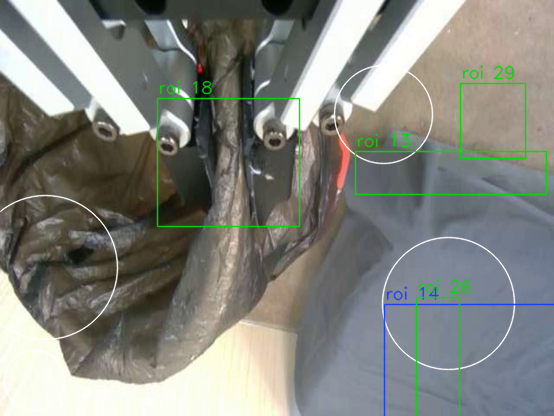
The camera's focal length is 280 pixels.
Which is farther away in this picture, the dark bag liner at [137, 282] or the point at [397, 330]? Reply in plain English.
Comparing the dark bag liner at [137, 282] with the point at [397, 330], the object at greater depth is the point at [397, 330].
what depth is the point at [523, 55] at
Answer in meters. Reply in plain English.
Seen from the camera, the point at [523, 55] lies at a depth of 0.529m.
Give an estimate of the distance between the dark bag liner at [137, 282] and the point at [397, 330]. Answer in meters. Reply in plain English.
The Euclidean distance from the dark bag liner at [137, 282] to the point at [397, 330] measures 0.496m.
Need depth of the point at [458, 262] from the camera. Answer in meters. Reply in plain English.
The distance from the camera to the point at [458, 262] comes out to 0.420m.
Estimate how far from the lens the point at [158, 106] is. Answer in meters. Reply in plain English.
The depth of the point at [158, 106] is 0.090m.
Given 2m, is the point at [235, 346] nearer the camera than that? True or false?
True
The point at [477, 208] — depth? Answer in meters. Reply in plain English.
The depth at the point at [477, 208] is 0.422m.
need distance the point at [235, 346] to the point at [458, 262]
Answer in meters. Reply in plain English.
The real-world distance between the point at [235, 346] and the point at [458, 262] is approximately 0.860m.
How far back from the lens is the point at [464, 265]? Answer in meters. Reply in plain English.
The camera is separated from the point at [464, 265] by 0.423m.
